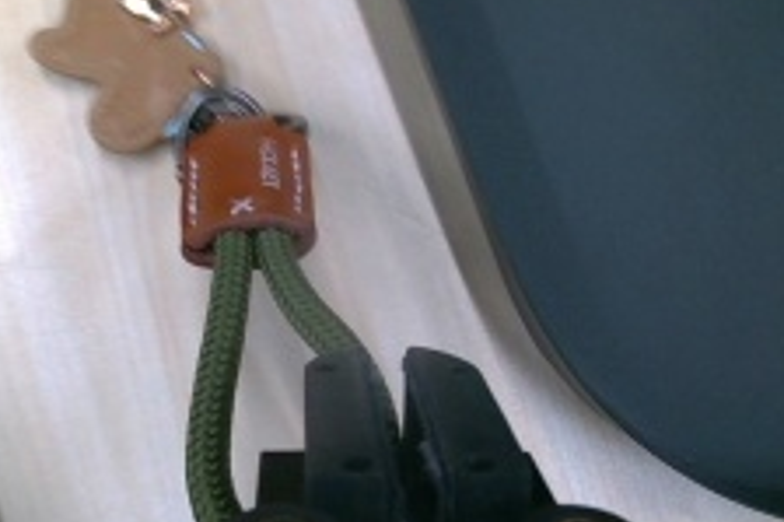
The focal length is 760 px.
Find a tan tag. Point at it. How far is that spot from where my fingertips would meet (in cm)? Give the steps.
Where the fingertips would meet: at (376, 422), depth ≈ 11.2 cm
Tan tag: at (243, 169), depth ≈ 14.8 cm
Ahead = object depth - fingertip depth = 14.8 - 11.2 = 3.6 cm
Right of the fingertips ≈ -2.3 cm
Down from the fingertips ≈ -4.6 cm
Straight-line distance = sqrt(ahead^2 + right^2 + down^2) = sqrt(3.6^2 + (-2.3)^2 + (-4.6)^2) = 6.3 cm
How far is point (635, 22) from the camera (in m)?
0.17
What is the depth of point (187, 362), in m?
0.19
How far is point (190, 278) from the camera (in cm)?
18.9
